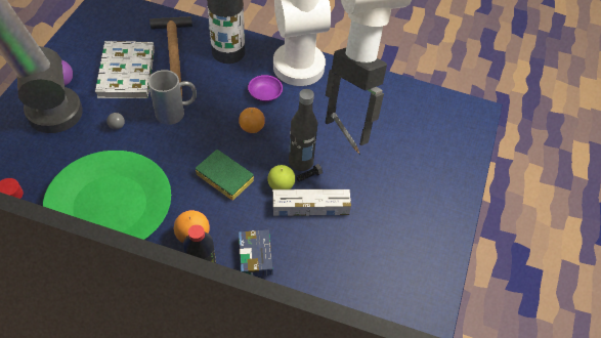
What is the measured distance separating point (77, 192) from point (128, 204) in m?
0.118

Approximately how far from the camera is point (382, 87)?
64.60 inches

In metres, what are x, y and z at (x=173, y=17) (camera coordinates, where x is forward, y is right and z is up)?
(1.715, -0.342, 0.408)

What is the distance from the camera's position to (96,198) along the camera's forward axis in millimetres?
1389

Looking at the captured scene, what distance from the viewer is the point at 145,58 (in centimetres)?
162.5

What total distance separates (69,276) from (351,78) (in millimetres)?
661

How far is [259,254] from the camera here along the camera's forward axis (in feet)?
4.257

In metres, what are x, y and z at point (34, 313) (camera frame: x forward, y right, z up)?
(1.030, -0.436, -0.238)

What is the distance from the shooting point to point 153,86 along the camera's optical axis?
4.879ft

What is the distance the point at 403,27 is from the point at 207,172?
1710mm

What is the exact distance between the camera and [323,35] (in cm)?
277.7

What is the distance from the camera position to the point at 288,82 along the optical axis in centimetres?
162.0

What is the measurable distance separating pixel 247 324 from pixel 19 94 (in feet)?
2.964

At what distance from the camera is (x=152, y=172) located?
4.662ft

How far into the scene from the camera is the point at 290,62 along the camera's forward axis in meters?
1.607

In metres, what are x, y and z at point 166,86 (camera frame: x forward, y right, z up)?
(1.517, -0.321, 0.197)
